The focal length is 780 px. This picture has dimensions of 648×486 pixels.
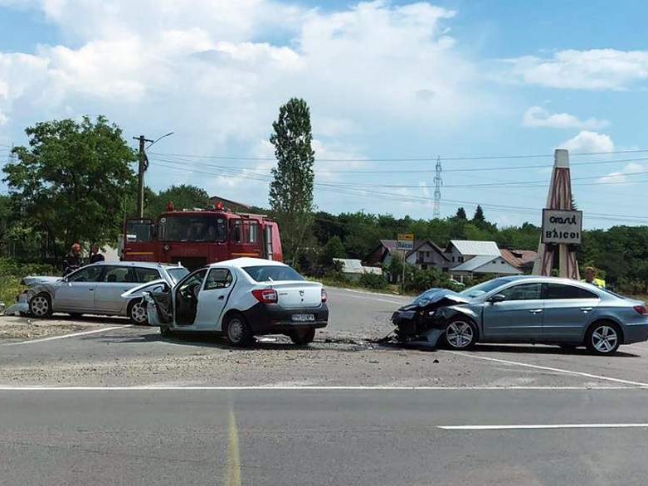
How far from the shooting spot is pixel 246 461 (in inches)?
242

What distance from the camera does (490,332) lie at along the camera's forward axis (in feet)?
48.4

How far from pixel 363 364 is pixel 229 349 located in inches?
107

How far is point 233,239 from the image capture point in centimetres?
2113

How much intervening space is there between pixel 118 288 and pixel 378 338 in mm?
6319

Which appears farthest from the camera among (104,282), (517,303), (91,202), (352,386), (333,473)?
(91,202)

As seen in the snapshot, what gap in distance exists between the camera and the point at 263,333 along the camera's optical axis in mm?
13750

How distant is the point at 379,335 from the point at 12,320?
8.48m

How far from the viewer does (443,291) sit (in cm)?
1524

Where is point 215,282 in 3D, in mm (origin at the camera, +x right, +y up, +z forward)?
(-2024, -734, 14461)

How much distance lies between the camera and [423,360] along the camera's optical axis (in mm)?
12935

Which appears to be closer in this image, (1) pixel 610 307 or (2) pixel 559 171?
(1) pixel 610 307

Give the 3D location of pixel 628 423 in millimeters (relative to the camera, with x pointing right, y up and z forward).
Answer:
(3157, -1871, 8124)

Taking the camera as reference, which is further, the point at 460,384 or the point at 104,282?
the point at 104,282

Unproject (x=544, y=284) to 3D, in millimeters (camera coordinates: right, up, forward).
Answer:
(4272, -795, 15143)

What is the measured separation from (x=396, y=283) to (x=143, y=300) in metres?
50.3

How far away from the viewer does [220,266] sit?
47.2ft

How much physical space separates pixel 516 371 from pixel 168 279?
8994 millimetres

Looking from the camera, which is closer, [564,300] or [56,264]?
[564,300]

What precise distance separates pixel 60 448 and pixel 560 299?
10937 mm

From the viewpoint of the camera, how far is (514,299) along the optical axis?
15.0 m

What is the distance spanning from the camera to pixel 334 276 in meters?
58.1

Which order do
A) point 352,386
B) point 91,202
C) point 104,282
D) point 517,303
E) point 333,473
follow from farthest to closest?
point 91,202
point 104,282
point 517,303
point 352,386
point 333,473
